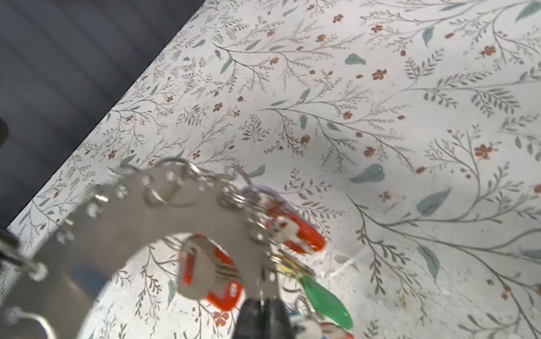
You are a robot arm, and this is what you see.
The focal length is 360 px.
**Question:** Checking: how far is the spot at pixel [278, 16] from my camera right now in inches? Leave out the unit.
**Answer:** 23.1

**Question:** Say which is more distant from the camera: the spot at pixel [362, 155] or the spot at pixel [101, 281].
**Answer:** spot at pixel [362, 155]

**Question:** How far is the spot at pixel [101, 281] away from the spot at pixel [226, 78] in inches? Leave out the unit.
**Answer:** 18.2

**Question:** What distance separates the spot at pixel [278, 16] from the spot at pixel [362, 155] in inches? Leave out the unit.
**Answer:** 13.0

